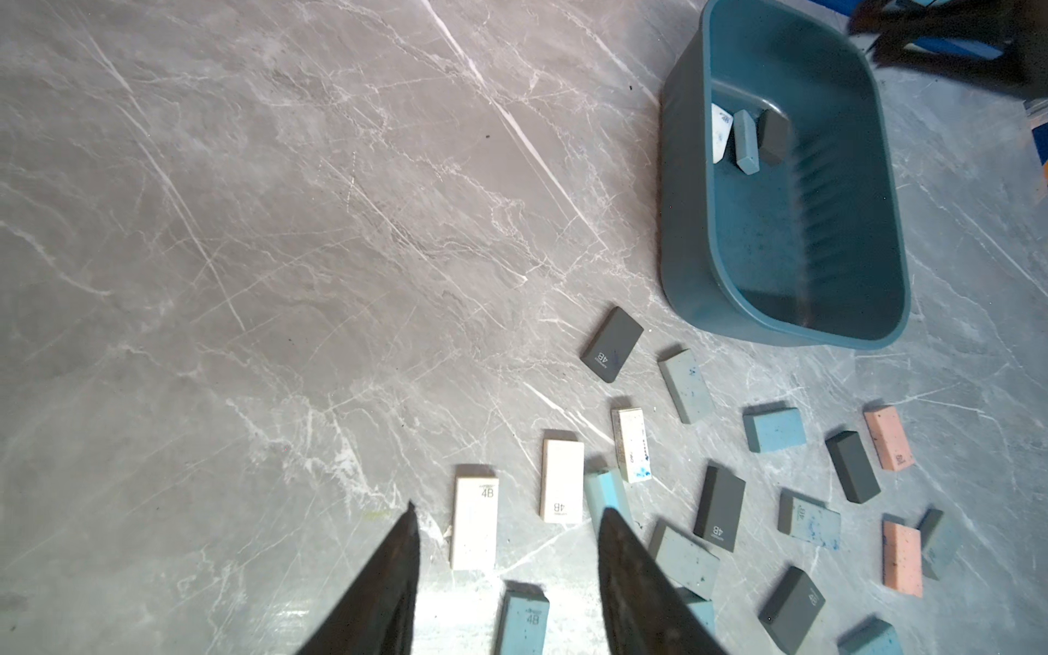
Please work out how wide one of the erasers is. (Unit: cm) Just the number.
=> 2.4
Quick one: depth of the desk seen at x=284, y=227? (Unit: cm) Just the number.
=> 22.0
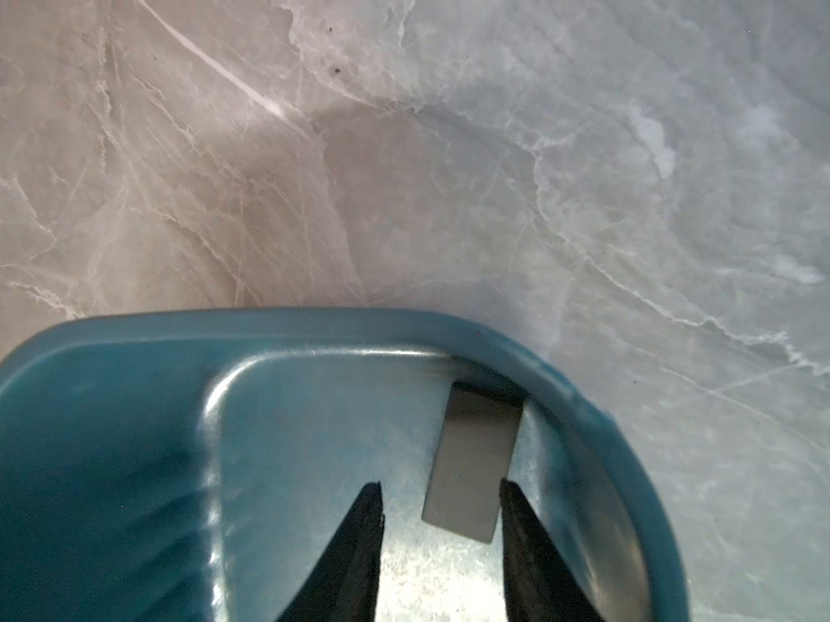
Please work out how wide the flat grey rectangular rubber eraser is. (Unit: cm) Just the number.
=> 2.4
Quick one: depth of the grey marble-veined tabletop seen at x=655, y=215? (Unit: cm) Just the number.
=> 11.5
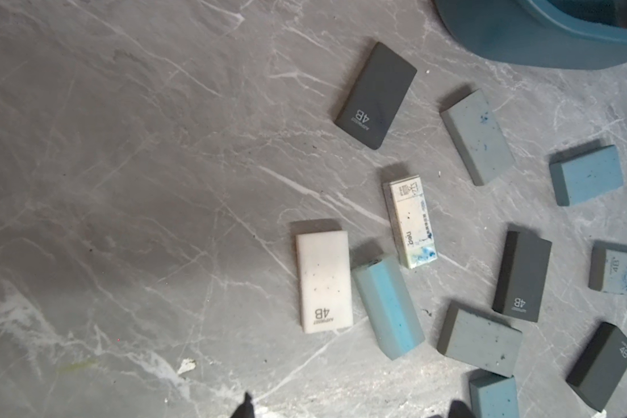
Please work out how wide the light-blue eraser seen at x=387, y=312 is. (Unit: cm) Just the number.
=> 2.3
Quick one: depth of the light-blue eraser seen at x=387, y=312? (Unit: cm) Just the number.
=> 18.6
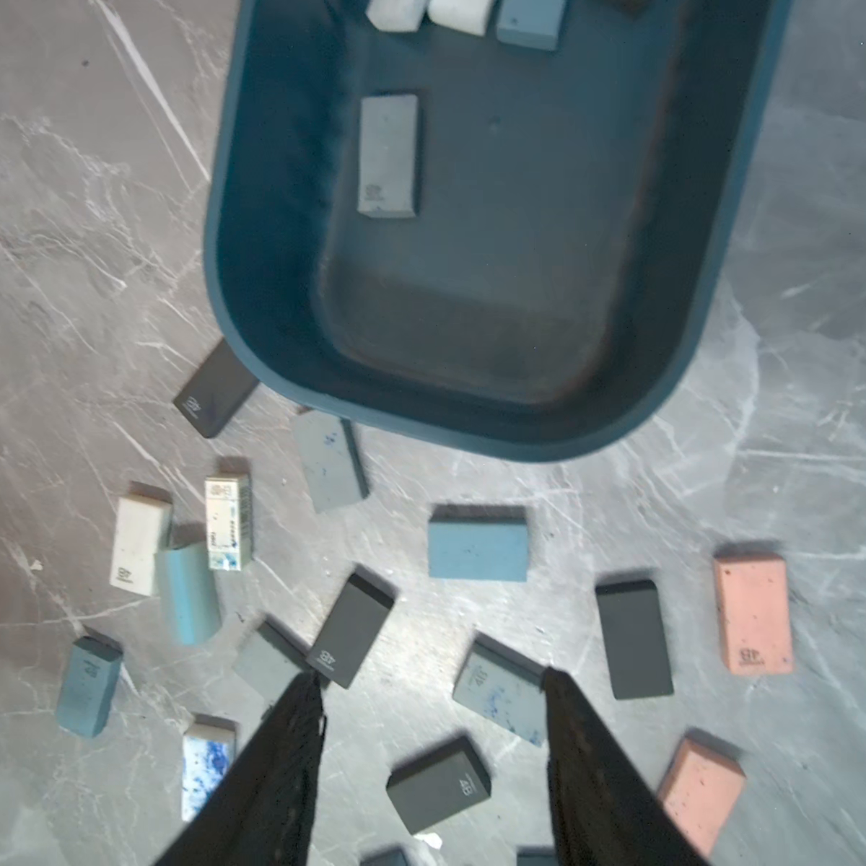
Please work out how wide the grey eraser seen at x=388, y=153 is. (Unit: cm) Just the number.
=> 2.5
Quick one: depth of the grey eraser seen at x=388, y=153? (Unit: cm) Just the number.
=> 20.8
